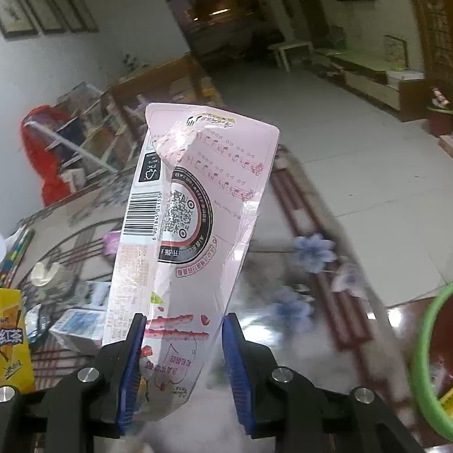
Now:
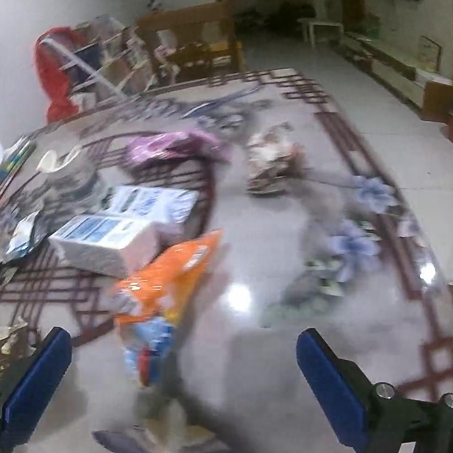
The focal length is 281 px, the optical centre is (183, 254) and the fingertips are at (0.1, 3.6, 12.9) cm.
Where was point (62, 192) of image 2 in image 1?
[52, 296]
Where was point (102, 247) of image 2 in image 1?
[87, 338]
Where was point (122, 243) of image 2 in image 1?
[100, 334]
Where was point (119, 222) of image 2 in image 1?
[98, 316]
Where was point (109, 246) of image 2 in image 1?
[92, 338]
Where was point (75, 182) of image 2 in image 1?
[59, 290]
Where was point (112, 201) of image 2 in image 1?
[93, 296]
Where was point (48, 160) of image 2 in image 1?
[38, 272]
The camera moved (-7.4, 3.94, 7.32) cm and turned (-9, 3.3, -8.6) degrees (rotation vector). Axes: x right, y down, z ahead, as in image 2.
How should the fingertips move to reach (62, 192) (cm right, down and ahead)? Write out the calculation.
In image 1: (52, 296)
Lens distortion: too large to triangulate
Estimated depth: about 26.6 cm
Right of the camera: about -12.5 cm
Down from the camera: about -6.4 cm
Offset = (right, down, depth) - fingertips = (-12.5, -6.4, 26.6) - (0.1, 3.6, 12.9) = (-12.6, -10.0, 13.7) cm
If I closed now, would that point be between the fingertips? no
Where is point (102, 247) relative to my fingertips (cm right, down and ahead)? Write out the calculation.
In image 1: (87, 338)
Lens distortion: too large to triangulate
Estimated depth: about 24.9 cm
Right of the camera: about -7.4 cm
Down from the camera: about -0.6 cm
Offset = (right, down, depth) - fingertips = (-7.4, -0.6, 24.9) - (0.1, 3.6, 12.9) = (-7.5, -4.2, 12.0) cm
If I closed now, would that point be between the fingertips? no
